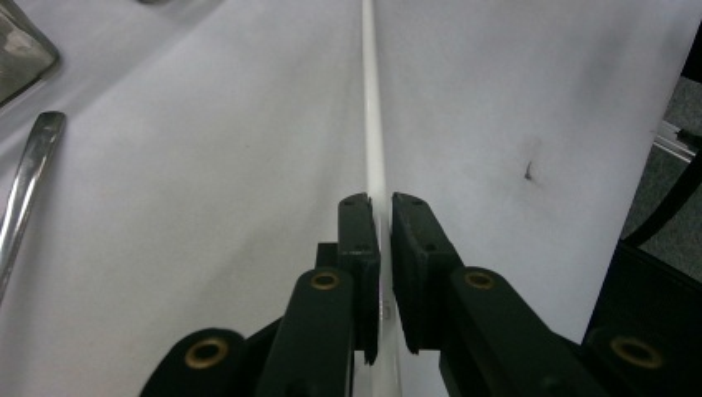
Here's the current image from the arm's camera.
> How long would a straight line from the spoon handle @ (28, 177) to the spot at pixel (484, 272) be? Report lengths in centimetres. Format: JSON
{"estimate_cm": 17.0}
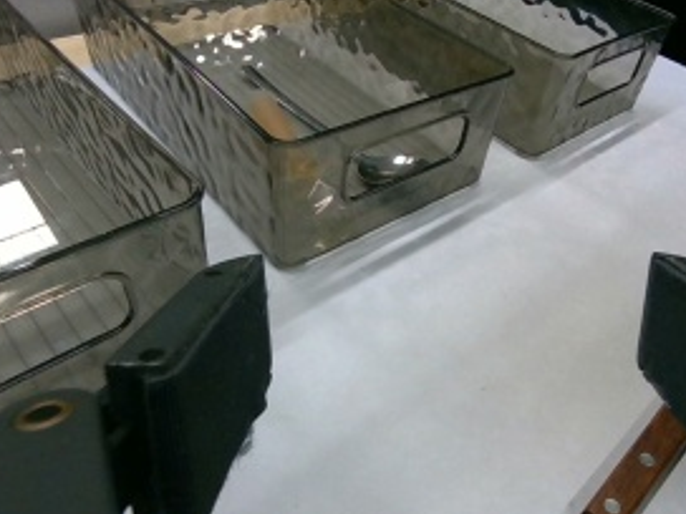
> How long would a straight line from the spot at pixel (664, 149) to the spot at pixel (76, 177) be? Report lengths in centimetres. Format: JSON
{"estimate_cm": 39.8}
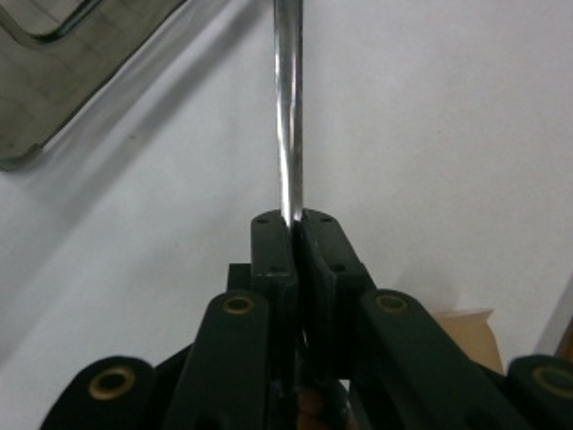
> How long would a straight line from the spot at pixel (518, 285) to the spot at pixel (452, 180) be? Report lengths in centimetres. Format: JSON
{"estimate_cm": 4.0}
